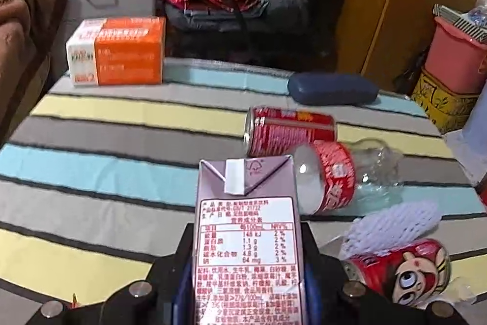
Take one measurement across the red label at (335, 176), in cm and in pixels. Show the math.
Physical span ~ 5.4 cm
Edge pixels: (332, 141), (338, 208)
Span in pixels = sqrt((338 - 332)**2 + (208 - 141)**2) = 67 px
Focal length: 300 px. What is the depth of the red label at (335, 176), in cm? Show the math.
Depth = focal length * physical span / span in pixels = 300 * 5.4 / 67 = 24.2 cm
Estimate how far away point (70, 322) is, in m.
0.063
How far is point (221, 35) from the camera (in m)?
0.818
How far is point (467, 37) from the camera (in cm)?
68.9
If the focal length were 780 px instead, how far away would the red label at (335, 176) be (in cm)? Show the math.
Depth = focal length * physical span / span in pixels = 780 * 5.4 / 67 = 62.9 cm
